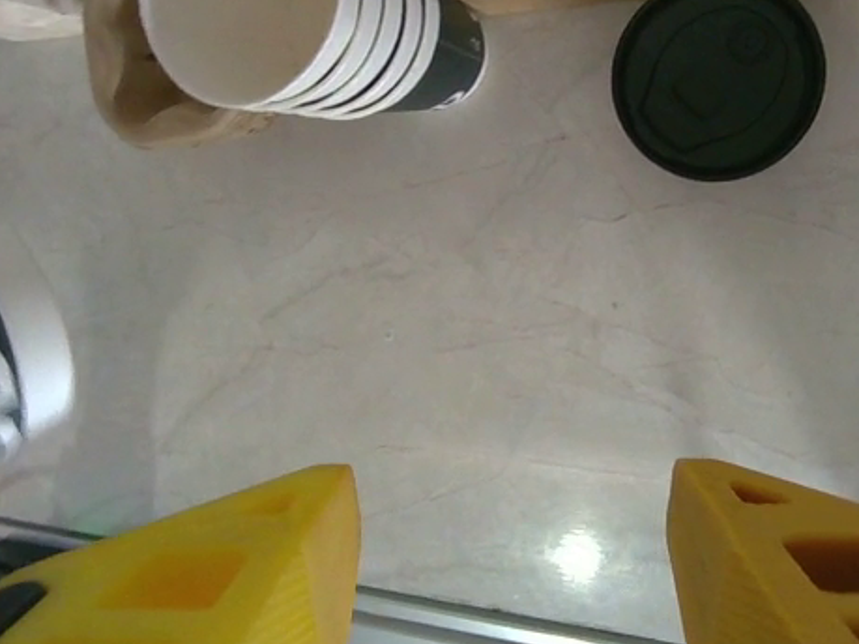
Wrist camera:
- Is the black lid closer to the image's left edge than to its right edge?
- No.
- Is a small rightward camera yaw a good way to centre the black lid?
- Yes.
